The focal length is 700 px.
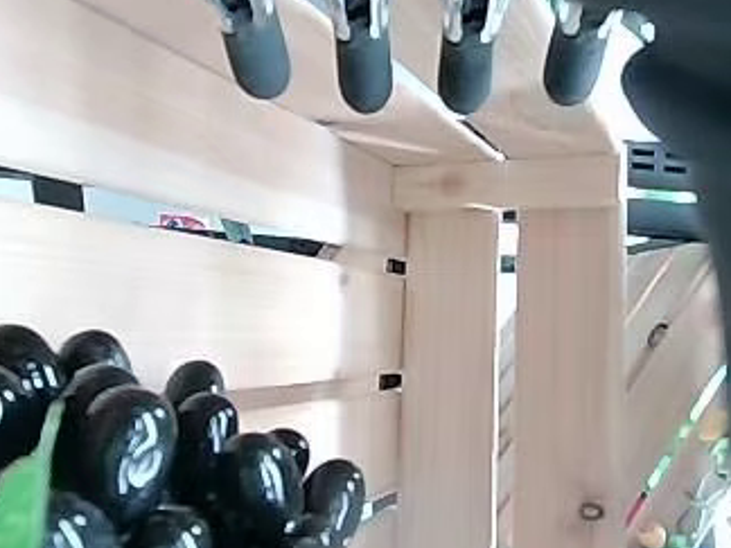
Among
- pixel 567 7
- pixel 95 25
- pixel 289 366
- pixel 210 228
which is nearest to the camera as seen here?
pixel 567 7

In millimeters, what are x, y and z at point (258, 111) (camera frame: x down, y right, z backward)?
(-69, -45, -314)

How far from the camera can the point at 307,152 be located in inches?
13.71

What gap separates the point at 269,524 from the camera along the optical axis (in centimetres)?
14.6

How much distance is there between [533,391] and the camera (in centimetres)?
38.2

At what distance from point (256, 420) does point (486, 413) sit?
0.163m

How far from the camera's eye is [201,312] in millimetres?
273

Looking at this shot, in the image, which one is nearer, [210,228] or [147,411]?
[147,411]

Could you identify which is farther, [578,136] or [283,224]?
[578,136]

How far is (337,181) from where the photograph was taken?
37.4cm

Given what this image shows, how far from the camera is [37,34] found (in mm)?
214

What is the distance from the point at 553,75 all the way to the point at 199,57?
0.151 meters

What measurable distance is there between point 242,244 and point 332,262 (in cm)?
7.4

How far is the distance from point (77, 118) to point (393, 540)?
299 millimetres

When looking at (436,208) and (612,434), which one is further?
(436,208)

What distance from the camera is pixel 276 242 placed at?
0.322 metres

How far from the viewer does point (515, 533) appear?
376 millimetres

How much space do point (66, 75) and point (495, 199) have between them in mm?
248

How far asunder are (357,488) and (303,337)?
0.155m

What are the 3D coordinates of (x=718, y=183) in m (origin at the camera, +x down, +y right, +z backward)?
(-0.008, 0.031, -0.060)

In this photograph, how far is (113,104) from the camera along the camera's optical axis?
0.787 ft

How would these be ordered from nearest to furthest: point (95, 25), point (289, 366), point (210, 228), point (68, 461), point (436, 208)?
1. point (68, 461)
2. point (95, 25)
3. point (210, 228)
4. point (289, 366)
5. point (436, 208)

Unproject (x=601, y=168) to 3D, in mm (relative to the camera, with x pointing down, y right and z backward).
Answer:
(-58, 130, -381)
